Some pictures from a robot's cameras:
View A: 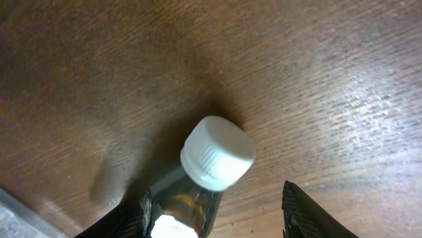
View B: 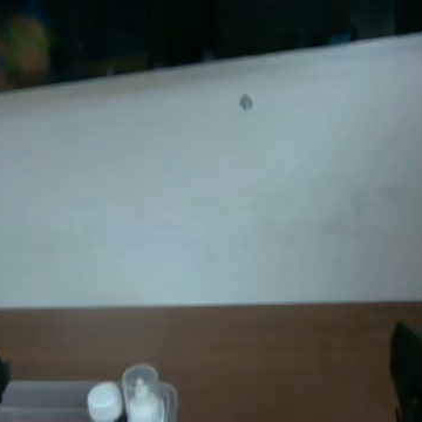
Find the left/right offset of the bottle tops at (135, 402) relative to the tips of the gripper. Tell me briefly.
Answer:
About 1.5 inches to the left, I think.
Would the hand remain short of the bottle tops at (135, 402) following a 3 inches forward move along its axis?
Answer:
Yes
